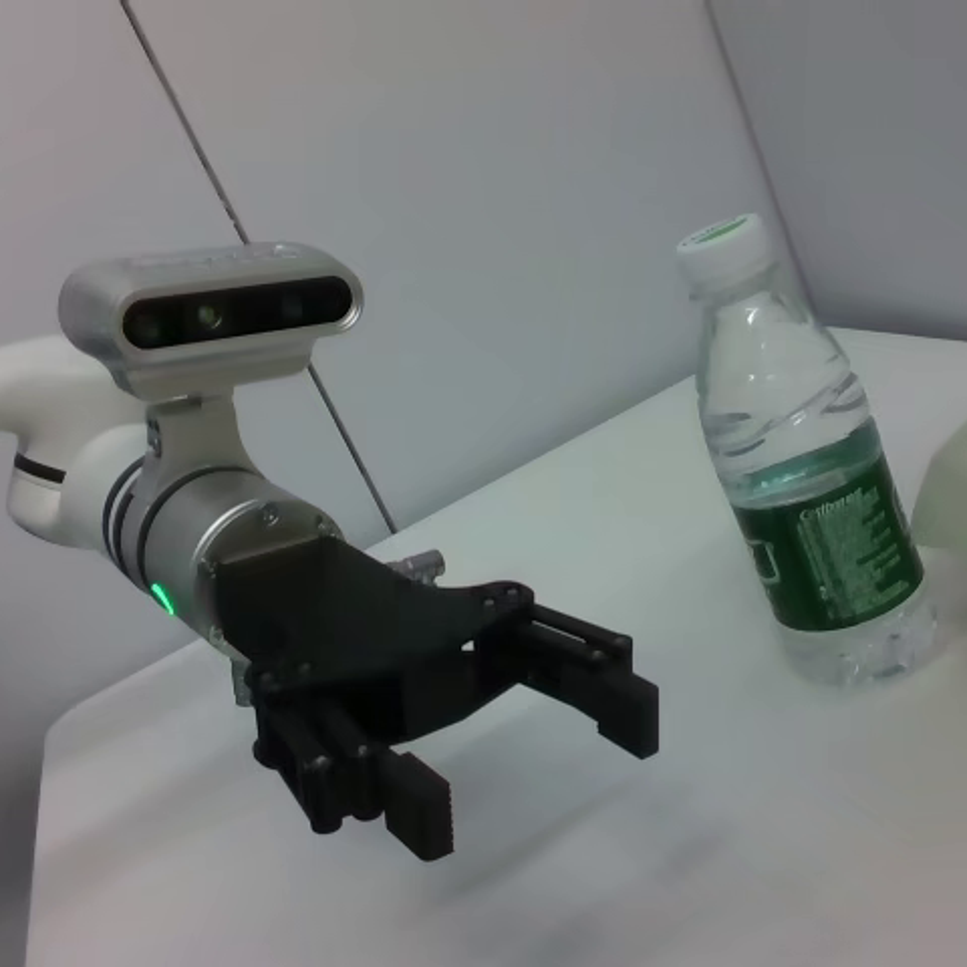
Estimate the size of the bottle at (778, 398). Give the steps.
True span ~ 17.9 cm
Edges: (721, 225), (872, 679)
Apparent span = sqrt((872 - 721)**2 + (679 - 225)**2) = 478 px
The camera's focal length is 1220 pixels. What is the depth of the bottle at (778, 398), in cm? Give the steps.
Depth = focal length * true span / apparent span = 1220 * 17.9 / 478 = 45.7 cm
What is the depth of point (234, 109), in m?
0.77
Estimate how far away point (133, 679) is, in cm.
80.4
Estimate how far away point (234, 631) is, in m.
0.36
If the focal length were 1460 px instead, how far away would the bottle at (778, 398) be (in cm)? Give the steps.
Depth = focal length * true span / apparent span = 1460 * 17.9 / 478 = 54.7 cm
